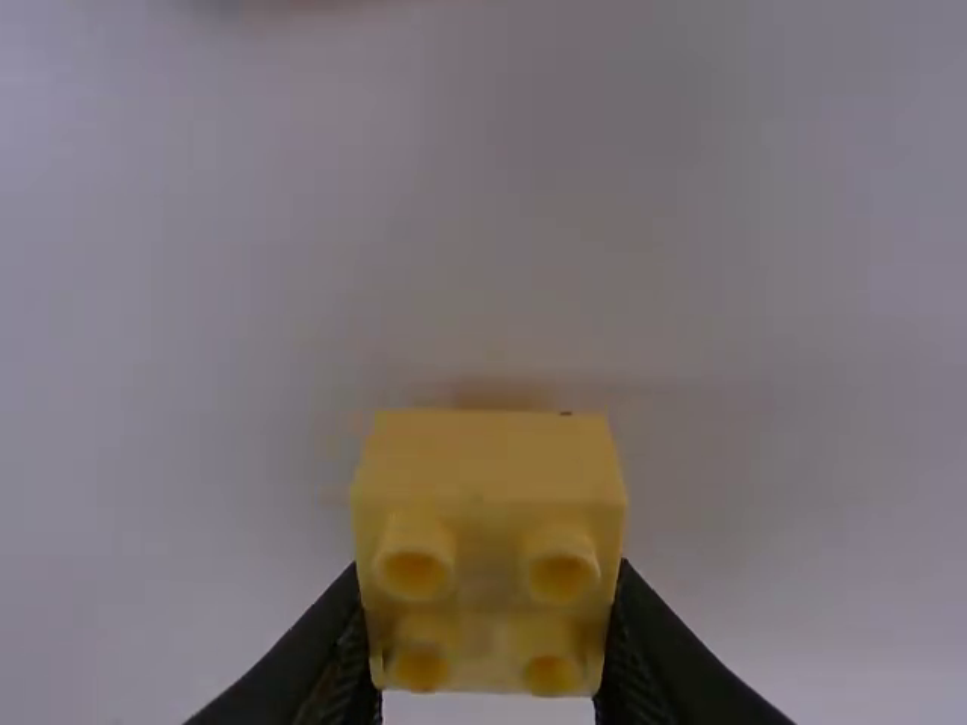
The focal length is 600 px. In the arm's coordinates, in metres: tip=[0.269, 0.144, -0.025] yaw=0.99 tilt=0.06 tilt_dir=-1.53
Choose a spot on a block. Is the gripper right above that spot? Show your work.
Block: at (488, 512)
Going straight down, the gripper lands at: (489, 586)
Offset right in the image: about 0.001 m
Offset up in the image: about 0.028 m
Image right, in the arm's axes = (cos(yaw), sin(yaw)) = (cos(0.99), sin(0.99)) = (0.549, 0.836)
Image up, in the arm's axes = (-sin(yaw), cos(yaw)) = (-0.836, 0.549)
Move = offset right * image right + offset up * image up = 0.001 * (0.549, 0.836) + 0.028 * (-0.836, 0.549) = (-0.023, 0.016) m
New position = tip + move = (0.269, 0.144) + (-0.023, 0.016) = (0.246, 0.160) m
Distance to move = sqrt((-0.023)^2 + 0.016^2) = 0.028 m
Lined up (within 0.02 m)? 0.028 >= 0.02, so no
